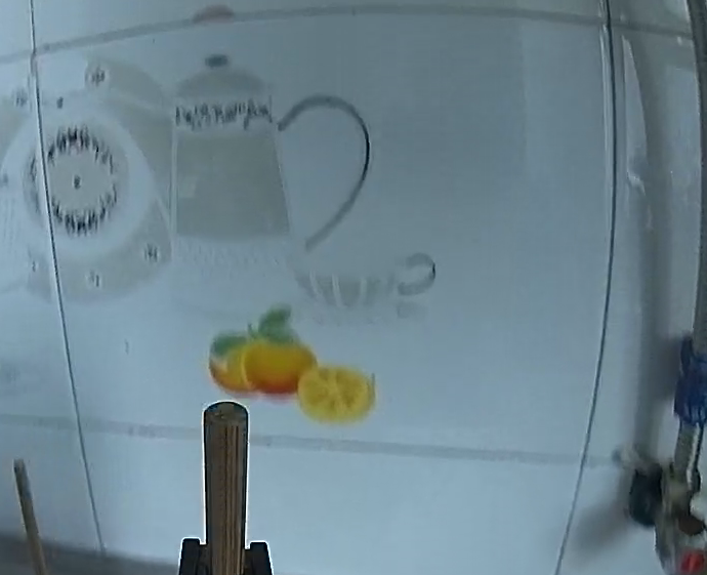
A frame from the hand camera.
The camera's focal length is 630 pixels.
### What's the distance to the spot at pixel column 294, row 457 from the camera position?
Looks like 15 inches.

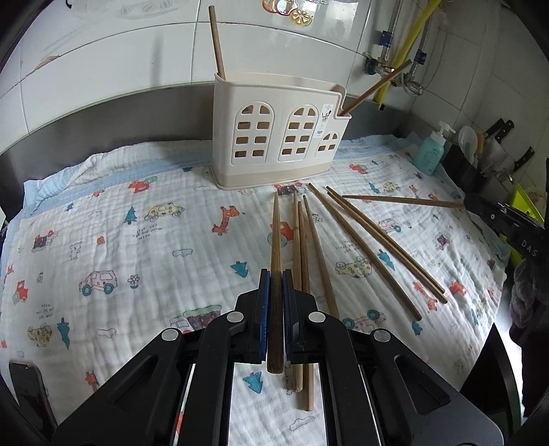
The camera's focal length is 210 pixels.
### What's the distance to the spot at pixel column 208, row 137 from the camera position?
Looks like 13 inches.

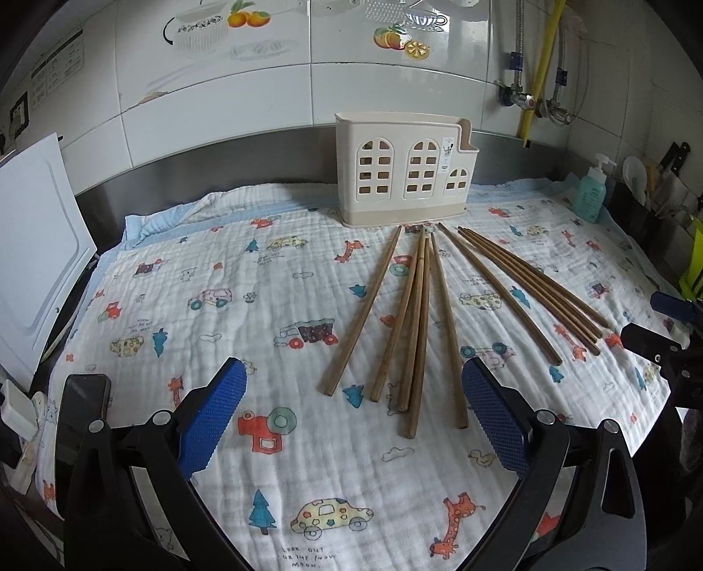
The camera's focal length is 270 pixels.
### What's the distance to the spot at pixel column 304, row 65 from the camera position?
Looks like 12 inches.

